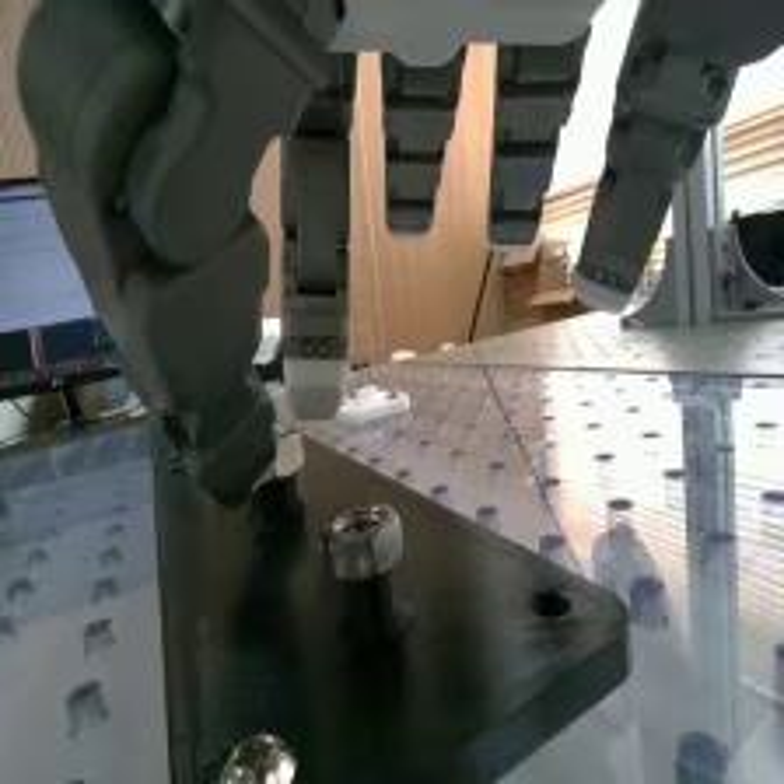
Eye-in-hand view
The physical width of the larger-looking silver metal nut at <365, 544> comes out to 1.2 centimetres.
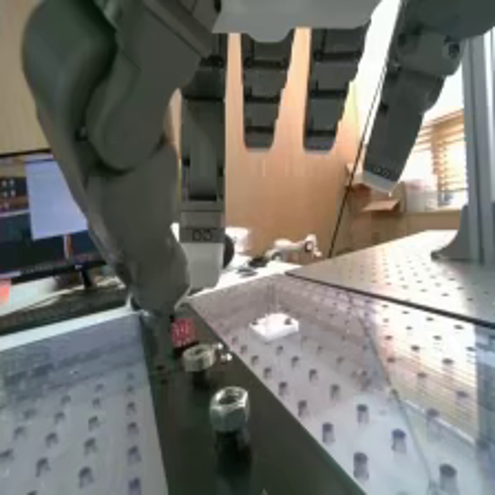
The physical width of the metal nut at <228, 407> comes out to 1.9 centimetres.
